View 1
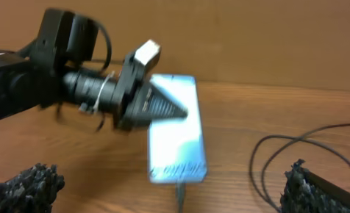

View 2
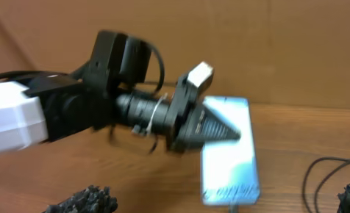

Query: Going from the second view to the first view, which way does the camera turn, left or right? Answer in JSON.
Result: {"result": "right"}
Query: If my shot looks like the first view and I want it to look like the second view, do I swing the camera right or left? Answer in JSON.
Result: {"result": "left"}
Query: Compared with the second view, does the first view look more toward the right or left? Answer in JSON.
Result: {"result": "right"}
